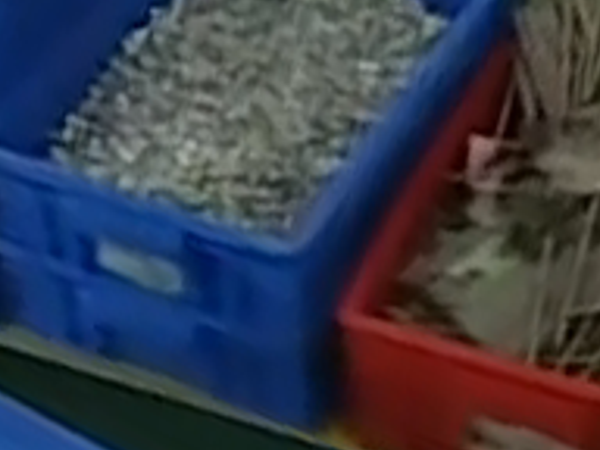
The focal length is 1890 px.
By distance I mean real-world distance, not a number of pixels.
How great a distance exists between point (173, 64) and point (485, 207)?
1.075ft

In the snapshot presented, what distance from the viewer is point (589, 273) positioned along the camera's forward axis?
1.51 m

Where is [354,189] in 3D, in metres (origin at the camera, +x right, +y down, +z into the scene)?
(0.045, -0.030, 1.572)

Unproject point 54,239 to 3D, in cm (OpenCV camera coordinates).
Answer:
(-20.6, 1.2, 158.7)

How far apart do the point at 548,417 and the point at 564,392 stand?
3.6 cm

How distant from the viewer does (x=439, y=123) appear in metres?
1.65

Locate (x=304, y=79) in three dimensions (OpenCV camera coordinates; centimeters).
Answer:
(0.4, -13.0, 170.0)

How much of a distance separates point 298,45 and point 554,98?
9.55 inches

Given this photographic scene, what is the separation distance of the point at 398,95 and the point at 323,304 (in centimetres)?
27.5

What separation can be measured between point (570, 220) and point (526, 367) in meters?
0.19

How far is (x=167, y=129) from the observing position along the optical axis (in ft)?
5.36

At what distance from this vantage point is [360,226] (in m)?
1.56

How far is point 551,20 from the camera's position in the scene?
175.9 centimetres

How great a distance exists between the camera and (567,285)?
149.9 cm

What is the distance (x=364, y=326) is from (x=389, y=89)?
11.80 inches

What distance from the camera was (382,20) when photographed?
1.78 m

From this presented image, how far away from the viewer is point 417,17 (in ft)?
5.86

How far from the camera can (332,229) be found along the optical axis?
1.52 meters
